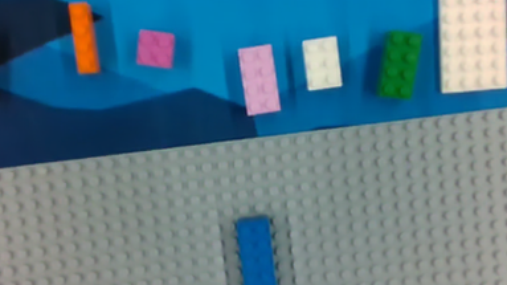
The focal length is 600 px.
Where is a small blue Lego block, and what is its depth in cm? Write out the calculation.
Location: (254, 226)
Opposite edges: (240, 256), (272, 252)
Span in the image = sqrt((272 - 240)^2 + (256 - 252)^2) = 32 px
Physical span: about 1.6 cm
Distance from the camera = focal length * physical span / span in the image = 600 * 1.6 / 32 = 30.0 cm
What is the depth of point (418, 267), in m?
0.310
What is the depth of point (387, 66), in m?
0.291
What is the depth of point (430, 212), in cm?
30.8
